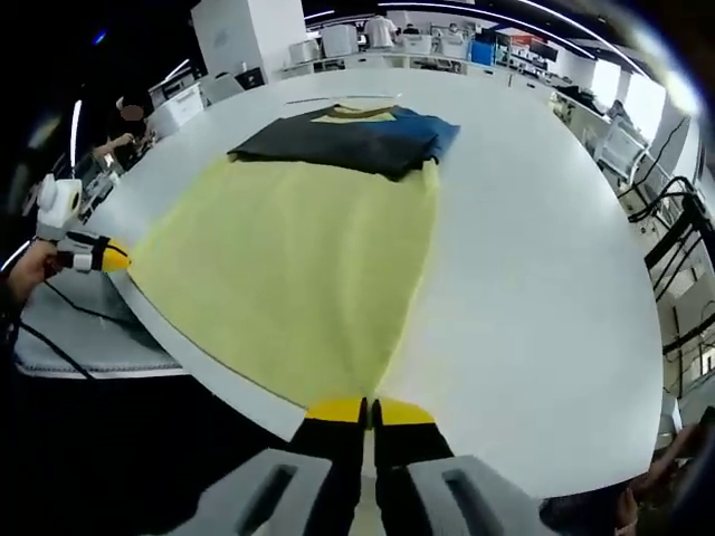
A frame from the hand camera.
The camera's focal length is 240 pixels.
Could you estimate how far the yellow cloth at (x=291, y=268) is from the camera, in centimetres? 16.4 cm
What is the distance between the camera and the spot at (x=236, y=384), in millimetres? 129 mm
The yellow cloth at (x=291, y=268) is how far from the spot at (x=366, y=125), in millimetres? 255 mm
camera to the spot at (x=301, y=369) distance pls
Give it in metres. 0.129 m
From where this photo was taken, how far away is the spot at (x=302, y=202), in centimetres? 20.1 cm
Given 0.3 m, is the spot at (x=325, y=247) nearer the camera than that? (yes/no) yes
